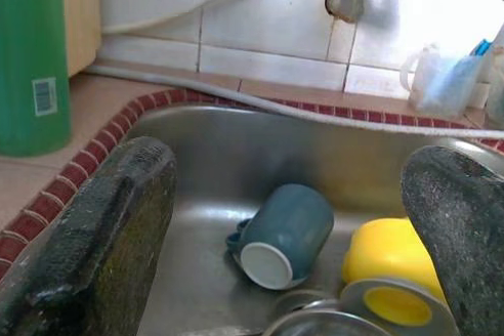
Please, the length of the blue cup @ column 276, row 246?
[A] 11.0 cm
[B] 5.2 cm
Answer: [A] 11.0 cm
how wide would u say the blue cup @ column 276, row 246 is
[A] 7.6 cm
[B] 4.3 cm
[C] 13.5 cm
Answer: [A] 7.6 cm
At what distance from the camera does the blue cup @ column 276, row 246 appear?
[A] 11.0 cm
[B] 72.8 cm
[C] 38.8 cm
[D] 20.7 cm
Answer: [C] 38.8 cm
